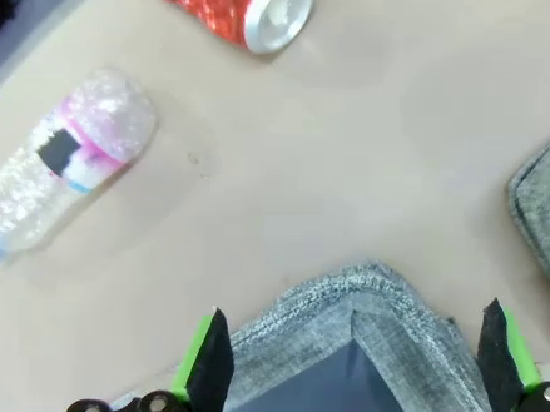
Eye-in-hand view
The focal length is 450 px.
Of the surface at (93, 213) and the surface at (282, 353), which one is farther from the camera? -> the surface at (93, 213)
I need to know: is the surface at (544, 19) over 48 centimeters from the camera? Return a boolean. -> false
Let me know the depth of the surface at (546, 324). -> approx. 20.8 centimeters
How far does the surface at (320, 232) lie from the point of view of this shot? -> approx. 24.9 centimeters
Judging from the image, how far is the surface at (405, 108) from the surface at (93, 213)? -> approx. 21.1 centimeters
What's the distance to the surface at (405, 108) from the camera position? -> approx. 24.1 centimeters
Tell me how far into the scene the surface at (254, 23) sits, measured from the camera. -> approx. 22.7 centimeters
